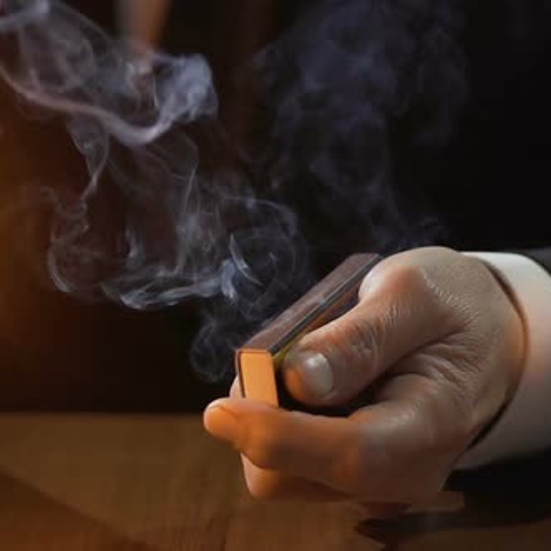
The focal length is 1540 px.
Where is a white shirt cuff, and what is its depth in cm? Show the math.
Pixel: (540, 365)
Opposite edges: (526, 455), (543, 269)
Size in the image = sqrt((543 - 526)^2 + (455 - 269)^2) = 187 px
Physical size ≈ 7.0 cm
Distance from the camera = focal length * physical size / size in the image = 1540 * 7.0 / 187 = 57.6 cm
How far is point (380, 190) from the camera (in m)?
0.73
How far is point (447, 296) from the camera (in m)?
0.53
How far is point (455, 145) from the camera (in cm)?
76.2
